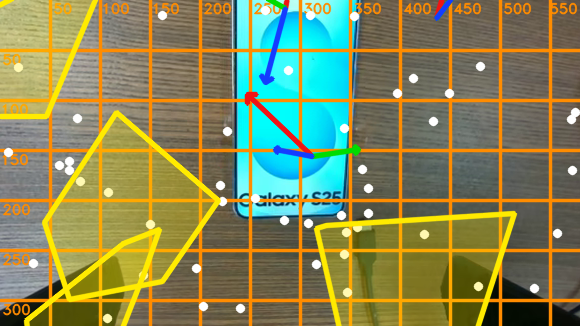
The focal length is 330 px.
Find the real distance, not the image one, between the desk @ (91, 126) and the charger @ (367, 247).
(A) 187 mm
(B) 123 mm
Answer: A
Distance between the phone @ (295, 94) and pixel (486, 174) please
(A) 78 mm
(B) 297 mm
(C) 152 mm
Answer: C
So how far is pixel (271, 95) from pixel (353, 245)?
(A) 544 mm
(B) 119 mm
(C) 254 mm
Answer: B
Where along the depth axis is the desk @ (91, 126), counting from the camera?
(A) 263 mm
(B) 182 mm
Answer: B
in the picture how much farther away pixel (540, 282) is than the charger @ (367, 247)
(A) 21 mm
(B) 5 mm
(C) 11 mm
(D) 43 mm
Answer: D
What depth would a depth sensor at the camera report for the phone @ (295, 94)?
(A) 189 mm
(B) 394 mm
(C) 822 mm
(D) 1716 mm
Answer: A
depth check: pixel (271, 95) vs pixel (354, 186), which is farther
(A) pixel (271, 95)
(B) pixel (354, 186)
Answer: B
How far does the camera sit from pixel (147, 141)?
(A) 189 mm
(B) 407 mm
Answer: A
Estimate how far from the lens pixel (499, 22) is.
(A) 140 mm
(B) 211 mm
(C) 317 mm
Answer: B
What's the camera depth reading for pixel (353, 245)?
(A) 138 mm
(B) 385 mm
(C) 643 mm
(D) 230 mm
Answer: D
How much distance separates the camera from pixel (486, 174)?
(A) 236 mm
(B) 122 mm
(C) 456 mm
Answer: A
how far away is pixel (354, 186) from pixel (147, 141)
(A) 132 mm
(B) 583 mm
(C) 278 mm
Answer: A
